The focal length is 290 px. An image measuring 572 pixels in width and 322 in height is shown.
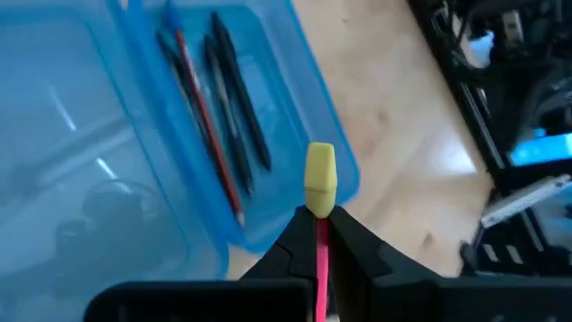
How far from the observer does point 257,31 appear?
0.30m

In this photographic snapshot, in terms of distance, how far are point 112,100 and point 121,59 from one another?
33 millimetres

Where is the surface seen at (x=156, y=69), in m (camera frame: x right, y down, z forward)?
(-0.100, -0.071, 0.226)

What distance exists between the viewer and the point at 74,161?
0.616 feet

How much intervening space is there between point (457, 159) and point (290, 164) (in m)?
0.40

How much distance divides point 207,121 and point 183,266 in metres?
0.11

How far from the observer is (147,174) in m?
0.21

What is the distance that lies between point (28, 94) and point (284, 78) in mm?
209

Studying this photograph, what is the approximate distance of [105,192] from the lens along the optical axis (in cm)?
19.5

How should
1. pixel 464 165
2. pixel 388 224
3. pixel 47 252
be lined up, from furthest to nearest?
pixel 464 165
pixel 388 224
pixel 47 252

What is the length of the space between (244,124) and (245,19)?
4.48 inches

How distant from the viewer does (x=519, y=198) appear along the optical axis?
0.53 meters

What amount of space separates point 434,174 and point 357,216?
208 millimetres

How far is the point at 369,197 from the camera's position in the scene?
36.1 centimetres

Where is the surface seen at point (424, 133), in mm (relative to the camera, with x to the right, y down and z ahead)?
(230, -46, 481)

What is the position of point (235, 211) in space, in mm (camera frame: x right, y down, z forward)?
(-42, 42, 243)

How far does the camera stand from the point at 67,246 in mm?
177

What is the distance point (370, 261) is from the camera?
0.213 ft

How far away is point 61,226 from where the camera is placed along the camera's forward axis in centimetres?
17.8

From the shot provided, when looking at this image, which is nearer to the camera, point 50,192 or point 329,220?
point 329,220

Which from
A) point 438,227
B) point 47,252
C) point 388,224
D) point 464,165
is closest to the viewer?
point 47,252

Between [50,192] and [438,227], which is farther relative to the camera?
[438,227]

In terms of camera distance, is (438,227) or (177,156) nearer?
(177,156)
